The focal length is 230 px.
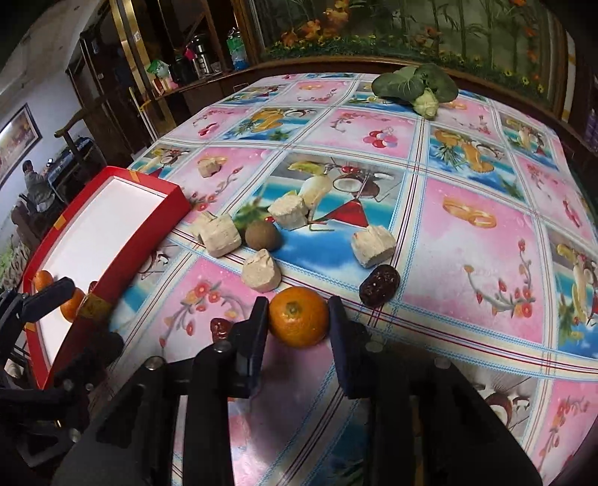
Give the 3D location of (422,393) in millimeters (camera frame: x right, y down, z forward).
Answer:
(46, 53, 62)

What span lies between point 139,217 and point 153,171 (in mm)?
123

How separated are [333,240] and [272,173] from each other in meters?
0.106

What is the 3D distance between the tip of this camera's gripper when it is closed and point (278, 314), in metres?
0.026

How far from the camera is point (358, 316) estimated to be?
0.123 meters

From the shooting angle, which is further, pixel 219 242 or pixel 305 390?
pixel 219 242

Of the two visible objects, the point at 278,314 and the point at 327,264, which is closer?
the point at 278,314

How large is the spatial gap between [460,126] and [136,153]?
4.045 meters

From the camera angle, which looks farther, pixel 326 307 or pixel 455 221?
pixel 455 221

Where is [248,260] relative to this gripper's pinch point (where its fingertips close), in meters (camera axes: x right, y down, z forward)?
(-0.032, -0.028, 0.015)

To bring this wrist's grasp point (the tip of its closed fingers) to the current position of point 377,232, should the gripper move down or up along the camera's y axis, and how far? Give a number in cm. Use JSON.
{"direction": "up", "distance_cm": 4.5}

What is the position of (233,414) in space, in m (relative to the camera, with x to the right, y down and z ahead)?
(-0.034, 0.091, 0.097)

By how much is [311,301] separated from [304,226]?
7.6 centimetres

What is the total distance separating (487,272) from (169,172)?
0.373 metres

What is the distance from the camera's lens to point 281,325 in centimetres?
10.3

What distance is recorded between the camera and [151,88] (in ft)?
4.504

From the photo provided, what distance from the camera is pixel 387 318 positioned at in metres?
0.118

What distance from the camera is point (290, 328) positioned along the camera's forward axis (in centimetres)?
10.2

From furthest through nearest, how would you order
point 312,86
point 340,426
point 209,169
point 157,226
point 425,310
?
point 312,86
point 209,169
point 157,226
point 425,310
point 340,426

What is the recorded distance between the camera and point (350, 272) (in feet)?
0.461

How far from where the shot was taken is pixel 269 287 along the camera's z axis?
138mm

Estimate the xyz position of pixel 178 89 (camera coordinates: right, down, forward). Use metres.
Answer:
(-0.880, -1.164, 1.247)

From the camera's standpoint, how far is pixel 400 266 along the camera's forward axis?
13.6 centimetres

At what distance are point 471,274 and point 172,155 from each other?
407mm

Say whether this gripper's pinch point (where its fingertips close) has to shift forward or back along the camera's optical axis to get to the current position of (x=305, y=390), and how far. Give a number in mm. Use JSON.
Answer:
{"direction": "back", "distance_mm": 27}

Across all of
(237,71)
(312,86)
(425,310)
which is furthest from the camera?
(237,71)

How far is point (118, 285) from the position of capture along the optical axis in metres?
0.153
